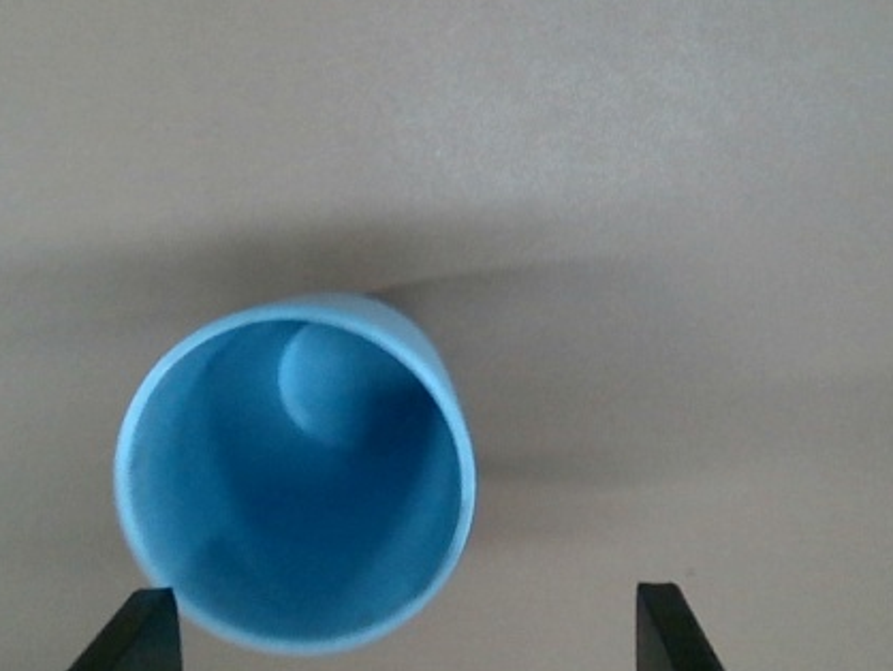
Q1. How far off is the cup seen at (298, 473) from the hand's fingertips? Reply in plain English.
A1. Distance from the claw tips to the cup seen at (298, 473) is estimated at 11 cm.

